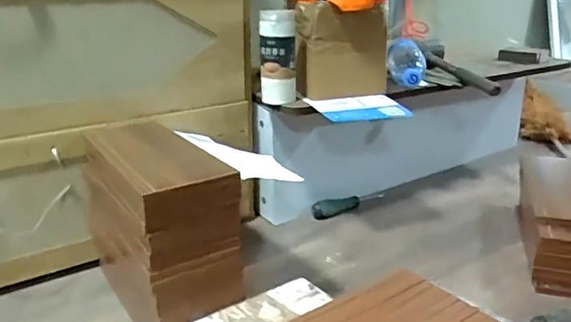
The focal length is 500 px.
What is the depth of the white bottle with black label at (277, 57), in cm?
84.1
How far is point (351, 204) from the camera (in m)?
1.004
